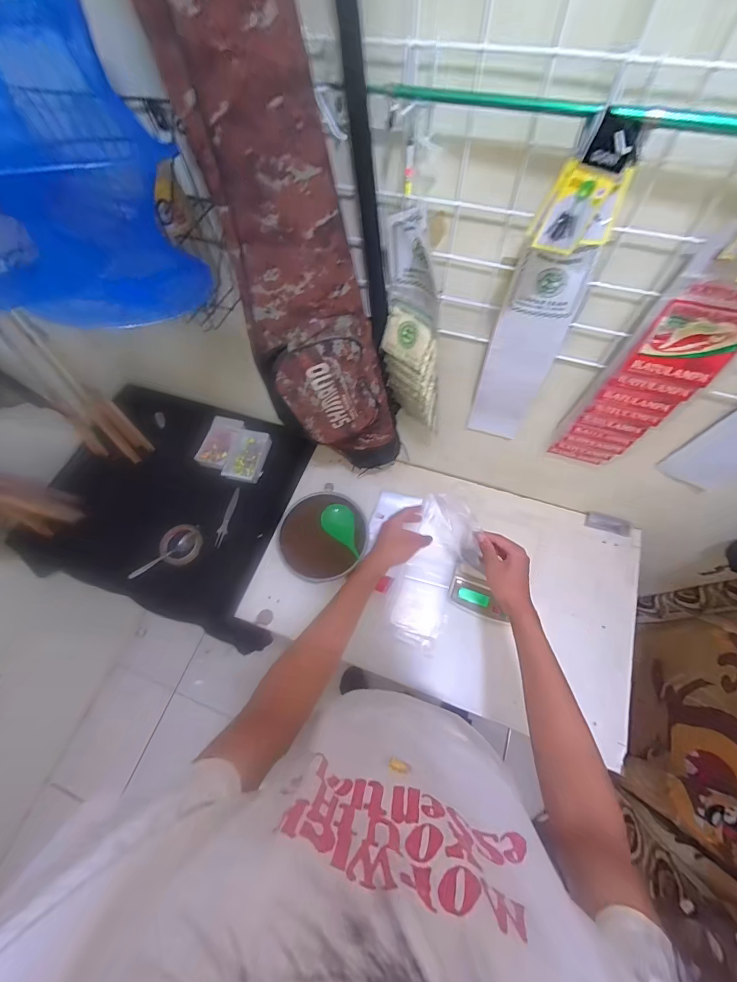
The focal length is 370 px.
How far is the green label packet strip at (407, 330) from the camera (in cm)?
56.6
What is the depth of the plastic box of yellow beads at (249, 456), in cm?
98.4
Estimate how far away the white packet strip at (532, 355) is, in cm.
56.5
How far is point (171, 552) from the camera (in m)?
0.87
